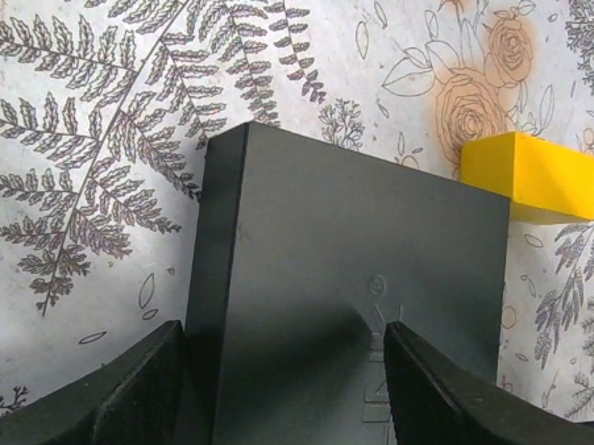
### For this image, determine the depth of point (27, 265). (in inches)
approximately 5.2 in

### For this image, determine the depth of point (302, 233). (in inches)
approximately 5.6 in

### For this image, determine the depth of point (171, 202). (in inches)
approximately 6.0 in

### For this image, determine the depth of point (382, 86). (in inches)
approximately 7.7 in

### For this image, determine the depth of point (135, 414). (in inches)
approximately 3.9 in

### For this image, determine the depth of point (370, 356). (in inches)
approximately 6.0 in

